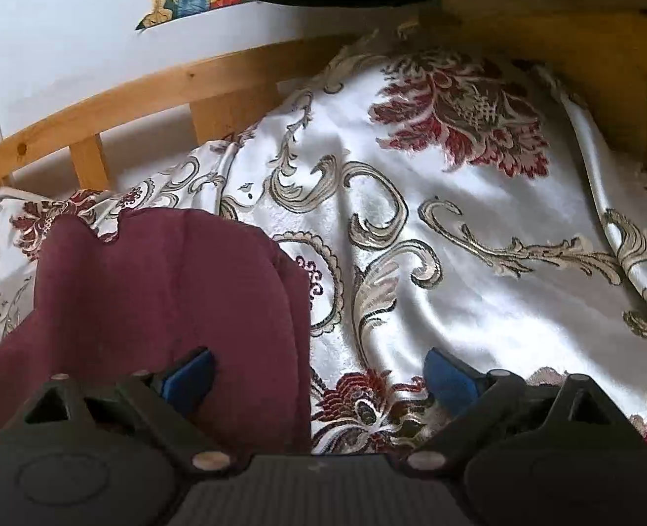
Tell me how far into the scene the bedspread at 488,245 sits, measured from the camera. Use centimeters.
18.6 cm
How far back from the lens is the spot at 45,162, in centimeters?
42.5 cm
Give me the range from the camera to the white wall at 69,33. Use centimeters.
39.0 cm
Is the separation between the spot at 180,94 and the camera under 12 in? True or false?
false
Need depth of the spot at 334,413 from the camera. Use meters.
0.156 m
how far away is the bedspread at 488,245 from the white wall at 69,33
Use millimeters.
643 mm
